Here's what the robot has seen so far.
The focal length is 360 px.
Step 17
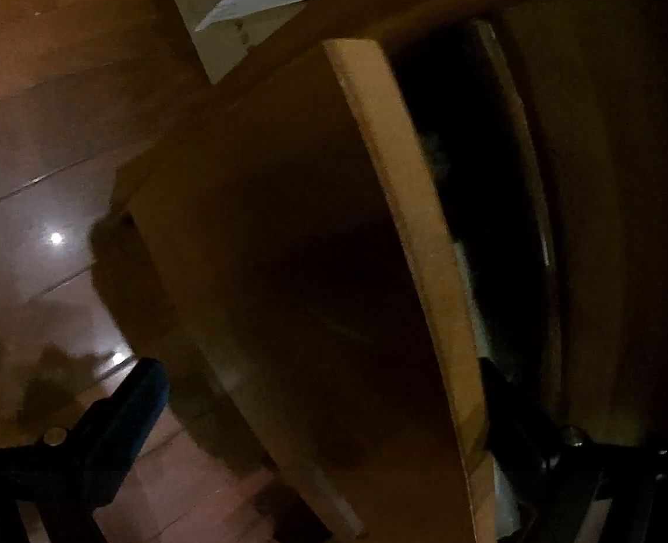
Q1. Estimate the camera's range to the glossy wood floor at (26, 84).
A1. 26.5cm, roughly.

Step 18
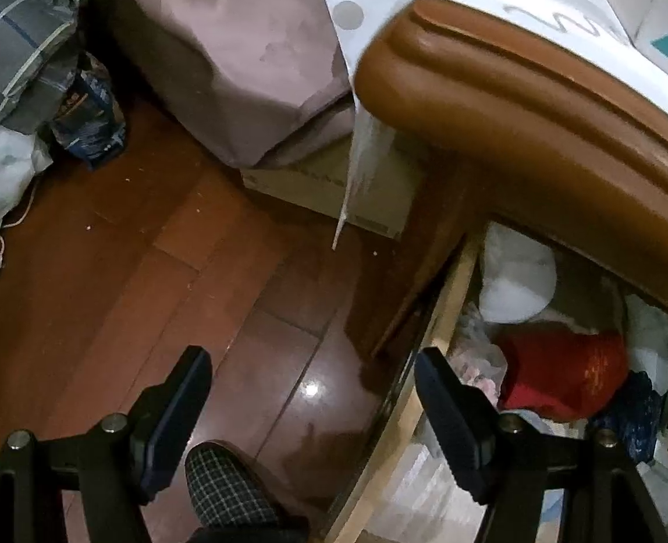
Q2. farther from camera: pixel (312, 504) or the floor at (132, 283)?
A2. I'd go with the floor at (132, 283).

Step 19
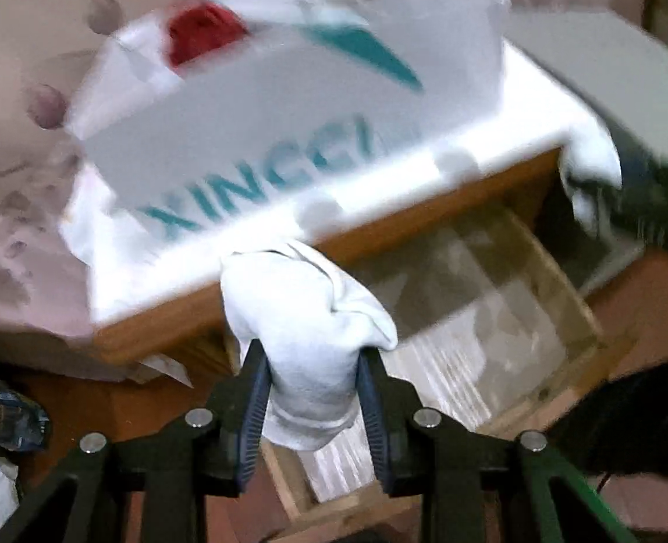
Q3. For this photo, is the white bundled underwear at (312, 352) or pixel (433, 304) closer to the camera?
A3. The white bundled underwear at (312, 352) is in front.

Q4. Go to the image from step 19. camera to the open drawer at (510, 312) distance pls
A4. I'd say 40.4cm.

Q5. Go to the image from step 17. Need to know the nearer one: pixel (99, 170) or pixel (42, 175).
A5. The closer one is pixel (42, 175).

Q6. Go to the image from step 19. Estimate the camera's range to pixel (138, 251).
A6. Estimated at 24.7cm.

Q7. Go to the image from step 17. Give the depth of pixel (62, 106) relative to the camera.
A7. That's 30.7cm.

